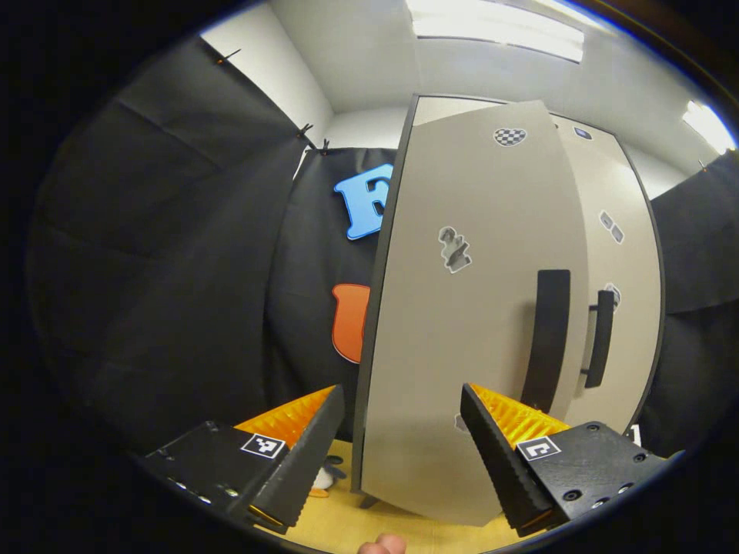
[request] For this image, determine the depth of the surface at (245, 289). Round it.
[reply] 0.71 m
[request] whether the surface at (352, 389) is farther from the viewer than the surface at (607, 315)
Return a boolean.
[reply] true
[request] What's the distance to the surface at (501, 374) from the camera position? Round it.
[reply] 0.22 m
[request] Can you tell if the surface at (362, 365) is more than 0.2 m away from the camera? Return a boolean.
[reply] true
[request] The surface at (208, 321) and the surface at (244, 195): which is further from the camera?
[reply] the surface at (244, 195)
